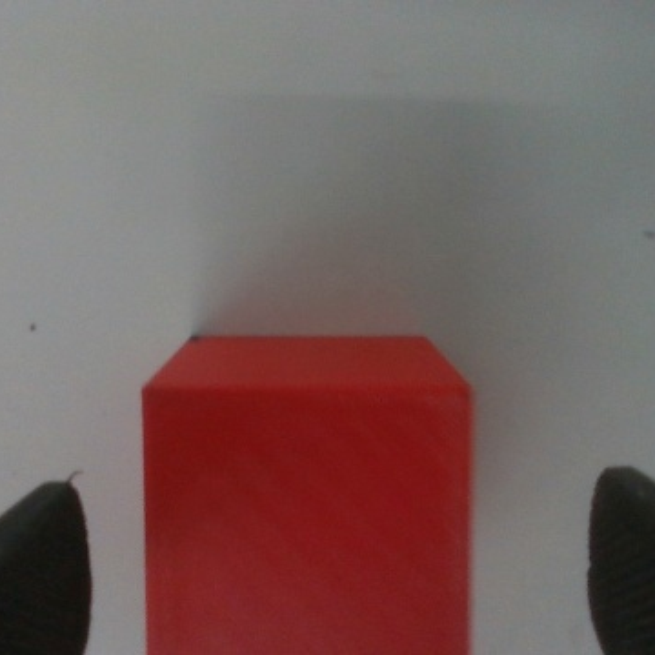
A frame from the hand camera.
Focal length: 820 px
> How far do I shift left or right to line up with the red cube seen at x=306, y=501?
left: 0.5 cm
